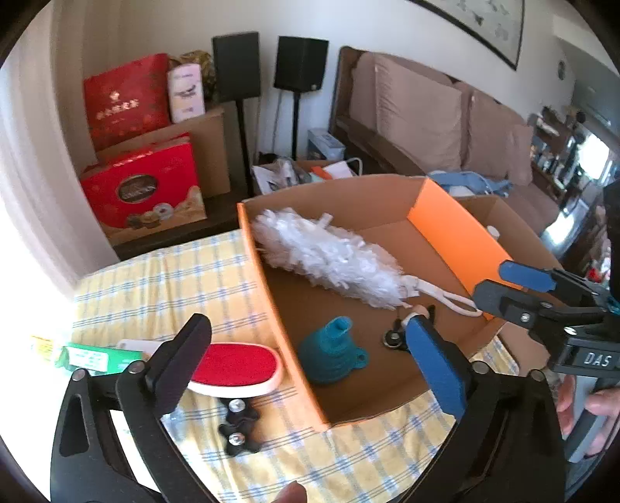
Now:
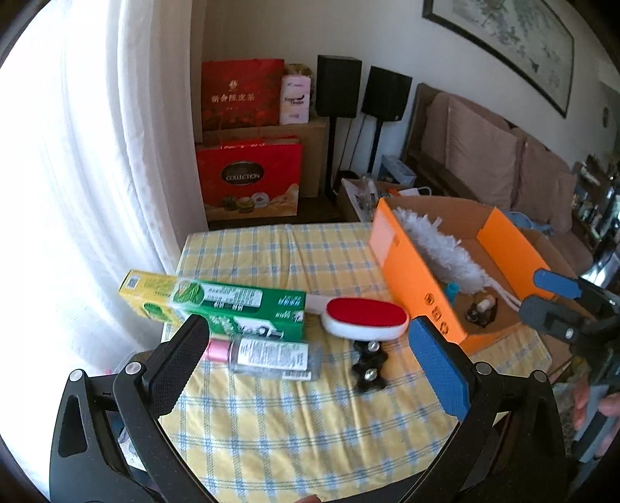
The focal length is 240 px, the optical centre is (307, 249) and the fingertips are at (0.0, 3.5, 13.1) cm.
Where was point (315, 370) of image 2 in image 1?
[180, 429]
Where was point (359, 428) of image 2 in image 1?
[236, 490]
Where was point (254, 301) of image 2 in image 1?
[101, 365]
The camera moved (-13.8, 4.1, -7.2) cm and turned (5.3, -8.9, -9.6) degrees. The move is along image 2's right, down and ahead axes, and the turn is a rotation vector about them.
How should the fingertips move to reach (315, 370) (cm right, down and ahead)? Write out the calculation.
In image 1: (180, 429)
Lens distortion: too large to triangulate
Estimated depth ≈ 21.9 cm
Right of the camera ≈ 0.8 cm
Down from the camera ≈ 12.1 cm
From the fingertips = (right, down, depth) - fingertips = (0.8, 12.1, 21.9) - (0.0, 3.5, 13.1) = (0.8, 8.6, 8.8) cm
Between the fingers? no
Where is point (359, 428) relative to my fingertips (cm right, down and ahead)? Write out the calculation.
In image 1: (236, 490)
Lens distortion: too large to triangulate
Estimated depth ≈ 19.1 cm
Right of the camera ≈ 5.2 cm
Down from the camera ≈ 18.3 cm
From the fingertips = (right, down, depth) - fingertips = (5.2, 18.3, 19.1) - (0.0, 3.5, 13.1) = (5.2, 14.8, 6.0) cm
Between the fingers? no
